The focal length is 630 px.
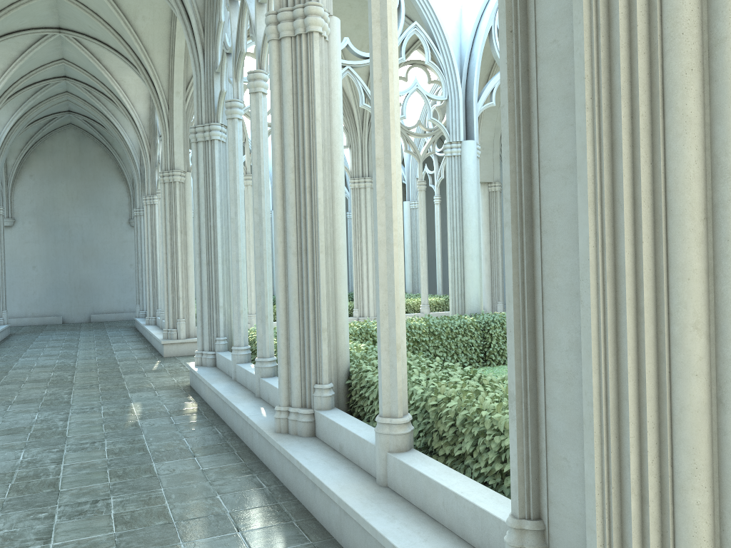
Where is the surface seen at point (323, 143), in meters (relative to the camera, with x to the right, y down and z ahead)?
(-0.36, -1.13, 5.47)

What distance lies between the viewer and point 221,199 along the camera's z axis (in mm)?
9741

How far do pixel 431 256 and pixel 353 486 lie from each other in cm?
2520

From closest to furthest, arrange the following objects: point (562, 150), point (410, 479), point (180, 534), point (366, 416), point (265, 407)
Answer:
point (562, 150) < point (410, 479) < point (180, 534) < point (366, 416) < point (265, 407)

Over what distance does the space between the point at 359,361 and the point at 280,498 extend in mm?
1590

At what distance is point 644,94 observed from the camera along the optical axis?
2.01m

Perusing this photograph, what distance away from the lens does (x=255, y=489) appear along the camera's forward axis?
204 inches

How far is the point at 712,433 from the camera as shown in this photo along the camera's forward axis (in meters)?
1.98

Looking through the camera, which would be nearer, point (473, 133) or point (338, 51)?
point (338, 51)

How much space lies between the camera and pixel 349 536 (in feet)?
13.0

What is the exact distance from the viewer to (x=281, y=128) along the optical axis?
5.58m

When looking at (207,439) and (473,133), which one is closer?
(207,439)

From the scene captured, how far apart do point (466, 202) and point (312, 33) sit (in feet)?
21.5

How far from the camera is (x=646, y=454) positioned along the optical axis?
2.01 metres

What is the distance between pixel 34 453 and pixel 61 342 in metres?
12.2

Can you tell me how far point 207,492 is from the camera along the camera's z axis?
5.14 meters

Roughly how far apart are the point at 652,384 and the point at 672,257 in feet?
1.35

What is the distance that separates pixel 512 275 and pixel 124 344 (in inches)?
615

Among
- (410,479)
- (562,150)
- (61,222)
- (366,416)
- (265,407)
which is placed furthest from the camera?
(61,222)

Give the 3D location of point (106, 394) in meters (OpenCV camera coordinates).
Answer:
(-3.90, 1.82, 9.52)

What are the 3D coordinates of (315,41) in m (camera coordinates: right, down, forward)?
(-0.42, -1.99, 5.41)

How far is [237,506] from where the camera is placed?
4.81m
